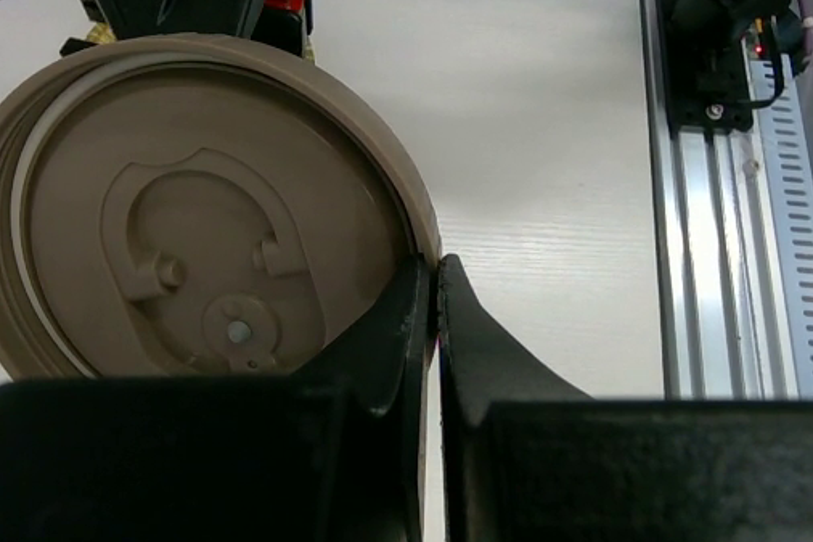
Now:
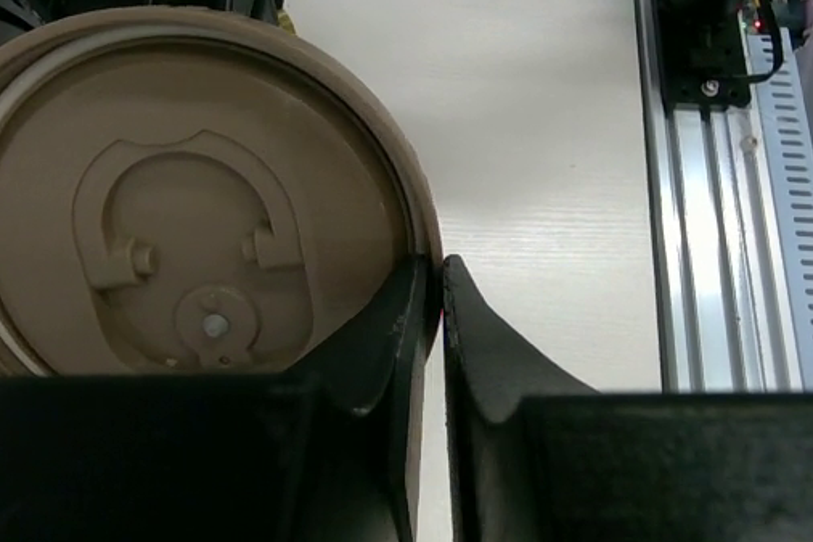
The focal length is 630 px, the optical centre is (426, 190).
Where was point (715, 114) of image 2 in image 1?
[719, 137]
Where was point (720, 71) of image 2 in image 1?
[725, 96]
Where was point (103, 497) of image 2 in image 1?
on the gripper
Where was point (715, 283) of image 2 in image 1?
[717, 301]
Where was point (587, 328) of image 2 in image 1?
[593, 344]
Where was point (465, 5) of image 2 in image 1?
[476, 21]
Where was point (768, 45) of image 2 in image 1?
[769, 71]
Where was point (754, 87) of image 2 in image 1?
[756, 112]
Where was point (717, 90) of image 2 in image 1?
[721, 114]
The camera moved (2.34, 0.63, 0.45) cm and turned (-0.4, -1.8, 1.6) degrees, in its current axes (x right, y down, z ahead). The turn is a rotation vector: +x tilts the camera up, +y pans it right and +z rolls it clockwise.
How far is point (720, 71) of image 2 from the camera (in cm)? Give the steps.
In image 1: (725, 96)
Lens distortion: small
Without the rotation = (725, 96) rotated by (0.4, 1.8, -1.6) degrees = (747, 81)
Parallax in x = 747 - 720 = 27 px
Pixels from centre = 747 - 426 = 321 px
Depth = (focal length * move right - pixels from centre * move ahead) / parallax = (630 * 2.34 - 321 * 0.45) / 27 = (1474.2 - 144.45) / 27 = 1329.75 / 27 = 49.2 cm
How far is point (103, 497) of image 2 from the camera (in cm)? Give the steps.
In image 1: it moves with the camera, so can't triangulate
Depth ≈ 3.1 cm
